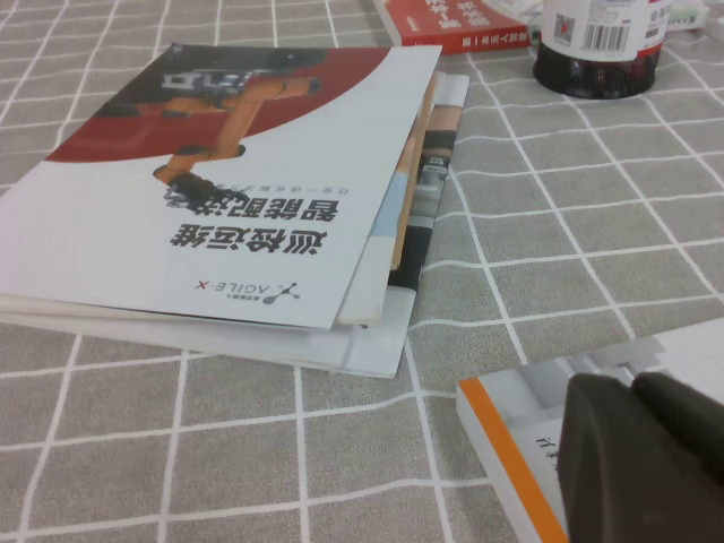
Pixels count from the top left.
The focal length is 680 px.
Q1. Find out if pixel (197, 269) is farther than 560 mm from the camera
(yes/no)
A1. No

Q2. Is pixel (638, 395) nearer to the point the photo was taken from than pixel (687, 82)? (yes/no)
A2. Yes

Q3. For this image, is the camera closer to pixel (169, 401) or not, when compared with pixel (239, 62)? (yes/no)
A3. Yes

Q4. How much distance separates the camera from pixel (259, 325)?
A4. 291 mm

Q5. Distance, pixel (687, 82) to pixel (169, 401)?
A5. 398 mm

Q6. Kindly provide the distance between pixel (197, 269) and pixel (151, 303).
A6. 27 mm

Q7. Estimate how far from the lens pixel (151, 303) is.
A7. 306 mm

